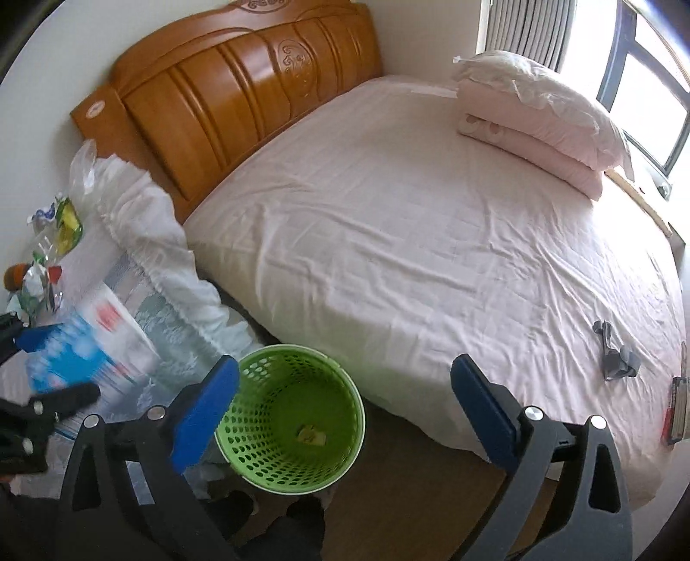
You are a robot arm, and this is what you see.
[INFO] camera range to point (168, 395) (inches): 13.9
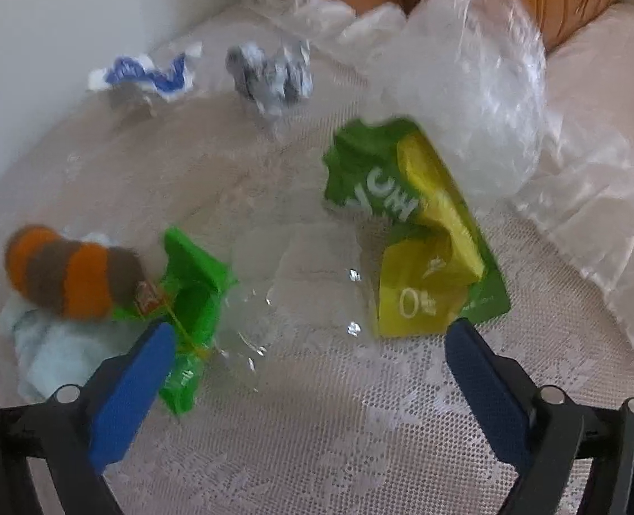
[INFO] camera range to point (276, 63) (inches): 8.2
